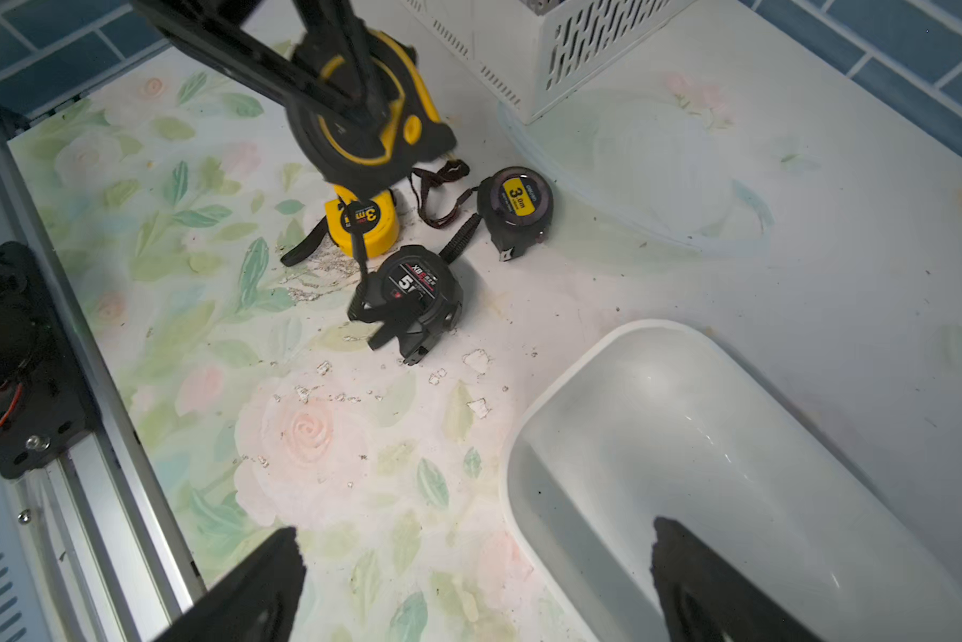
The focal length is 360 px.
Q1. Would you say the yellow label at (513, 185) is left or right of the gripper?
[a] right [b] left
A1. a

Q2. Would you say the white storage box at (532, 54) is left or right of the gripper?
[a] left [b] right
A2. b

Q3. What is the depth gap between the gripper fingertips and the yellow label at (513, 185), along the approach direction only?
[a] 17 cm [b] 8 cm [c] 25 cm [d] 12 cm
A3. c

Q4. Along the gripper's pointing direction, would the white storage box at (532, 54) lie beyond a 14 cm advance?
[a] Yes [b] No
A4. a

